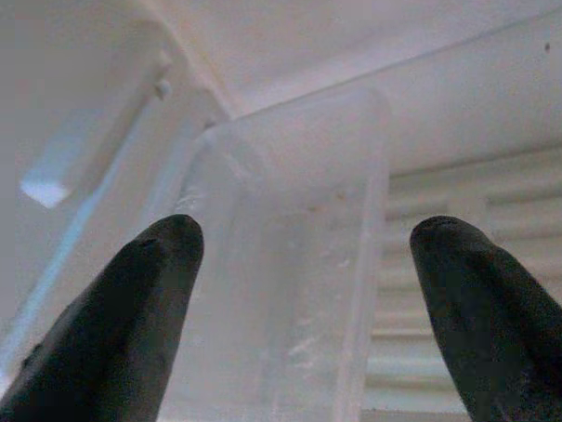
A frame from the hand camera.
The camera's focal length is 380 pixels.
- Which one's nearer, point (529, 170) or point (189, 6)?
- Looks like point (189, 6).
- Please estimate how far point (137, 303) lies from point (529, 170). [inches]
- Close to 13.1 inches.
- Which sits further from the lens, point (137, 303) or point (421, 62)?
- I'd go with point (421, 62).
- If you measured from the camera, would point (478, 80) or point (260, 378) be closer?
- Point (478, 80) is in front.
